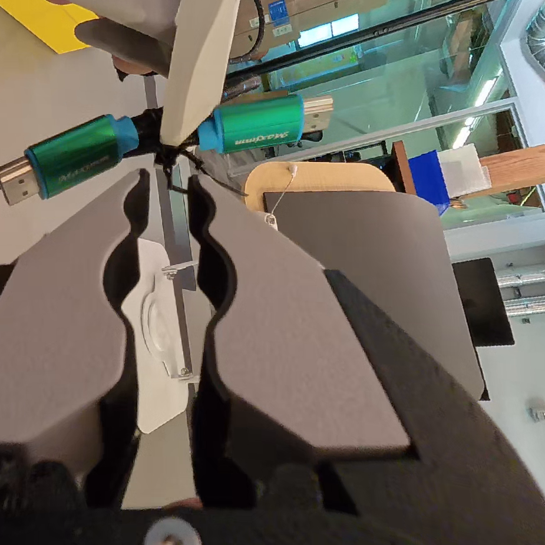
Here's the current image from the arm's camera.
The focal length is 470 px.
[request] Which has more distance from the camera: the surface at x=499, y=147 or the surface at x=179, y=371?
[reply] the surface at x=499, y=147
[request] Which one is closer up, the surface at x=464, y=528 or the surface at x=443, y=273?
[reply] the surface at x=464, y=528
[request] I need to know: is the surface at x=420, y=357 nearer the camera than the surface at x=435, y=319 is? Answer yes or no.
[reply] yes
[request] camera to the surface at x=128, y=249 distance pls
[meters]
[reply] 0.098 m
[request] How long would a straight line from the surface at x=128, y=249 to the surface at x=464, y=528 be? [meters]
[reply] 0.071 m
